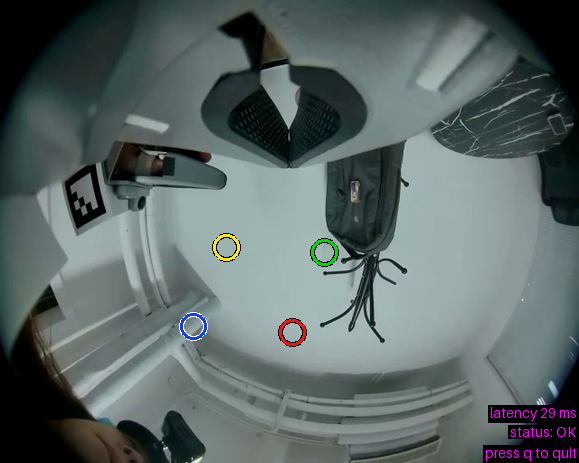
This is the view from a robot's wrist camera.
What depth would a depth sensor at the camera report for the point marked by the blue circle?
826 millimeters.

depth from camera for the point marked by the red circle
953 millimeters.

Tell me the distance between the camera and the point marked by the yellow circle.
963 millimeters.

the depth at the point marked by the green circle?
779 millimeters.

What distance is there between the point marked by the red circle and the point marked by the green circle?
737 millimeters.

